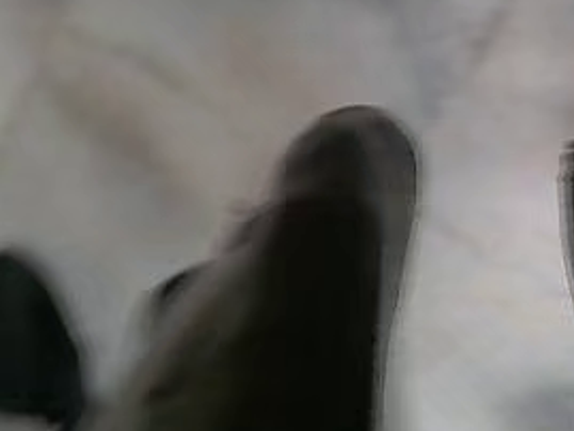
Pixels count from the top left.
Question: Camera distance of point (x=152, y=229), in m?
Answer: about 0.676m

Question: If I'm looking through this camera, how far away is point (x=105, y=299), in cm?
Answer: about 68.8cm

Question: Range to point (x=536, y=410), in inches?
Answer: about 25.7in

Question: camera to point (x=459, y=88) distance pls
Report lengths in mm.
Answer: about 629mm

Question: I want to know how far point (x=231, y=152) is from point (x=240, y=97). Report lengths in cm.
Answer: about 4.2cm

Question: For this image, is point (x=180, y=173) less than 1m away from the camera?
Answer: yes

